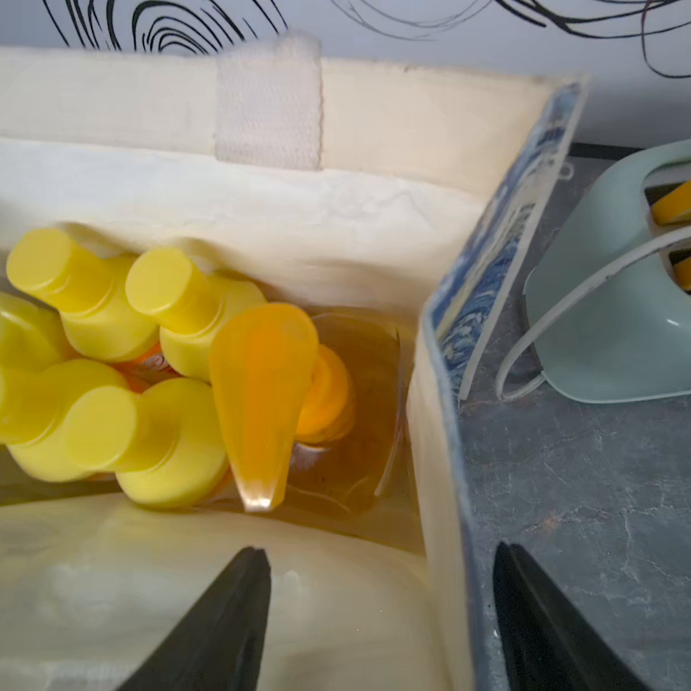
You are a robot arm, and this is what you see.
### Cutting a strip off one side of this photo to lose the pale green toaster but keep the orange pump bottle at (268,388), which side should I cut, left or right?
right

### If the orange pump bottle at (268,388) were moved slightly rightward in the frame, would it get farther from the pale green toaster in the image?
no

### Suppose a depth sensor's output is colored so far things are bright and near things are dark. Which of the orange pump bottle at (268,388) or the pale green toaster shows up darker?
the orange pump bottle

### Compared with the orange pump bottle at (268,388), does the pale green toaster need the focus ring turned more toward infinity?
yes

